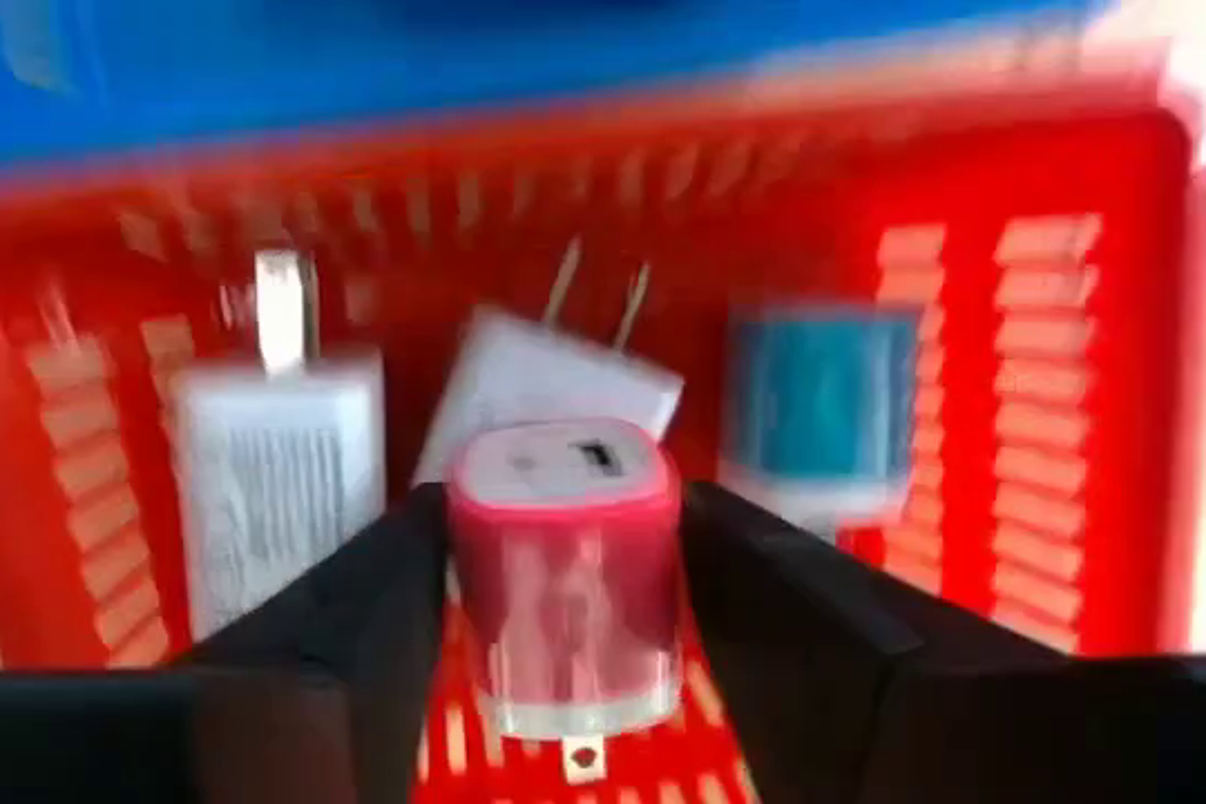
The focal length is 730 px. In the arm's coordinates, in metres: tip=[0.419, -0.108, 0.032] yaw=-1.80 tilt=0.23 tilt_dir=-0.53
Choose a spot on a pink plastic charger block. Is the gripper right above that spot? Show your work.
Pink plastic charger block: at (559, 561)
Spot straight below the gripper: (579, 520)
Gap right in the picture: about -0.005 m
Gap up in the picture: about 0.001 m
Picture right, in the arm's axes = (cos(yaw), sin(yaw)) = (cos(-1.80), sin(-1.80)) = (-0.227, -0.974)
Picture up, in the arm's axes = (-sin(yaw), cos(yaw)) = (0.974, -0.227)
Move = gap right * picture right + gap up * picture up = -0.005 * (-0.227, -0.974) + 0.001 * (0.974, -0.227) = (0.002, 0.005) m
New position = tip + move = (0.419, -0.108) + (0.002, 0.005) = (0.421, -0.103) m
Length of the move = sqrt(0.002^2 + 0.005^2) = 0.005 m
Lined up (within 0.02 m)? 0.005 < 0.02, so yes
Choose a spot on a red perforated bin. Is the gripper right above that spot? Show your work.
Red perforated bin: at (1084, 336)
Spot straight below the gripper: (579, 520)
Gap right in the picture: about 0.073 m
Gap up in the picture: about 0.027 m
Picture right, in the arm's axes = (cos(yaw), sin(yaw)) = (cos(-1.80), sin(-1.80)) = (-0.227, -0.974)
Picture up, in the arm's axes = (-sin(yaw), cos(yaw)) = (0.974, -0.227)
Move = gap right * picture right + gap up * picture up = 0.073 * (-0.227, -0.974) + 0.027 * (0.974, -0.227) = (0.010, -0.077) m
New position = tip + move = (0.419, -0.108) + (0.010, -0.077) = (0.429, -0.185) m
Length of the move = sqrt(0.010^2 + (-0.077)^2) = 0.078 m
Lined up (within 0.02 m)? 0.078 >= 0.02, so no
